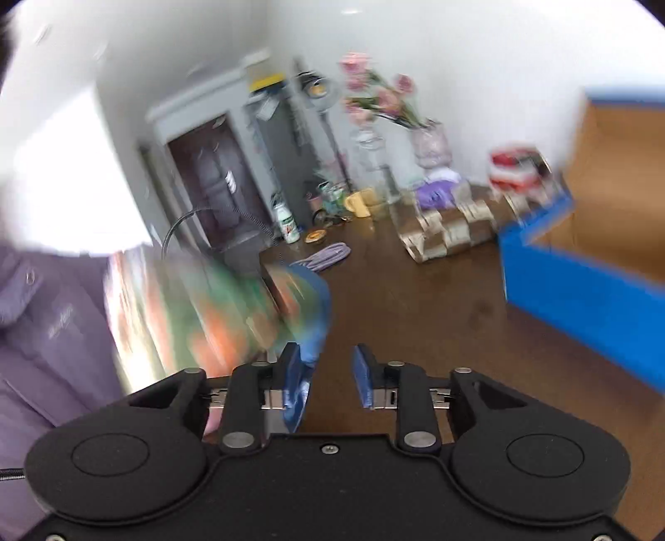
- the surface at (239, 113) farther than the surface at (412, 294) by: 3.0 m
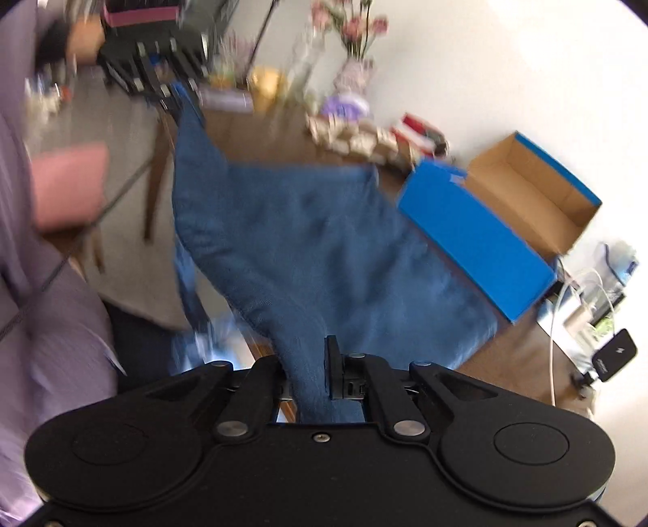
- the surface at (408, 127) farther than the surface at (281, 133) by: 0.2 m
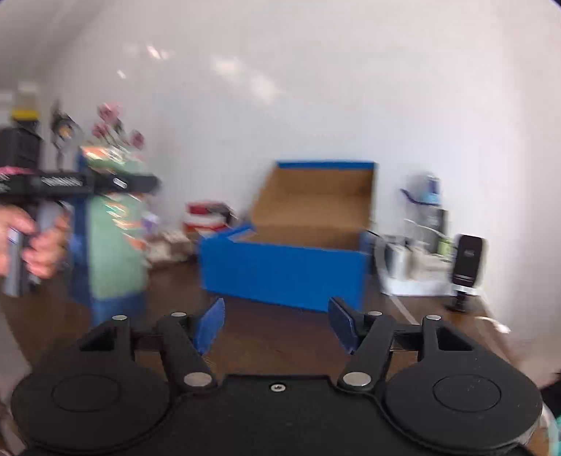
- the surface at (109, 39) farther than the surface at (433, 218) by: 0.6 m
